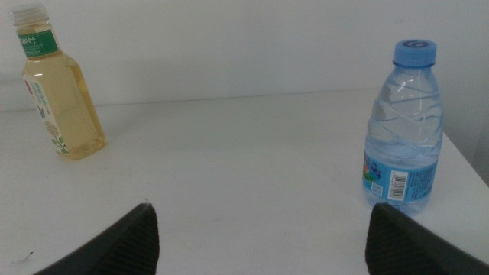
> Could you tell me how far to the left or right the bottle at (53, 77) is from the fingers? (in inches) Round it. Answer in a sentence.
To be in line with the bottle at (53, 77), the fingertips should slide 10 inches to the left.
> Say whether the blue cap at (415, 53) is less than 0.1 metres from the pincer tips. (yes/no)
no
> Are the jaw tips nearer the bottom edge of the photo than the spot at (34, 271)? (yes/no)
No.
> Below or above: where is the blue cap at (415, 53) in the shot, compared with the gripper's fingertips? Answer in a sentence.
In the shot, the blue cap at (415, 53) is above the gripper's fingertips.
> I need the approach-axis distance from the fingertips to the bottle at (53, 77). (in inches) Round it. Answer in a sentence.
Depth-wise, along the approach, the bottle at (53, 77) lies in front of the fingers by 13 inches.
